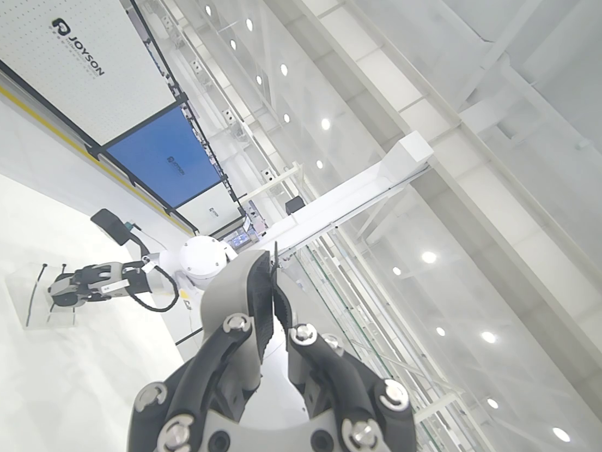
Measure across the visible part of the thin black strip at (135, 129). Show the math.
True span ≈ 77.3 cm
Edge pixels: (106, 149), (186, 96)
Span in the image = √((186 − 106)² + (149 − 96)²) = 96 px
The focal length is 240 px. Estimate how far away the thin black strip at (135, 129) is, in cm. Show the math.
Distance from the camera = focal length × true span / span in the image = 240 × 77.3 / 96 = 193.2 cm
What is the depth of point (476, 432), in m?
4.08
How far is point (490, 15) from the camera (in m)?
2.24
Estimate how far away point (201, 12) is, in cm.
513.4
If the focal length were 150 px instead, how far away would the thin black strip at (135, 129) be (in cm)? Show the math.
Distance from the camera = focal length × true span / span in the image = 150 × 77.3 / 96 = 120.8 cm
